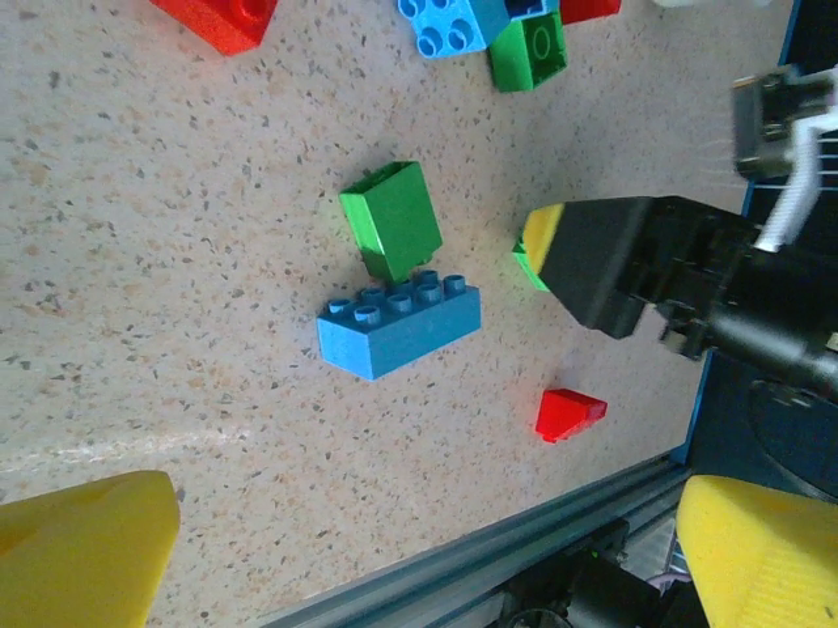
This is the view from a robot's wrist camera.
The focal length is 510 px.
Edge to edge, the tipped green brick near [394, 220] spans 3.4 cm.
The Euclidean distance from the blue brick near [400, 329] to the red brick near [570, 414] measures 18.3 cm.
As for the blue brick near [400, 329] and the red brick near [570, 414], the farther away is the red brick.
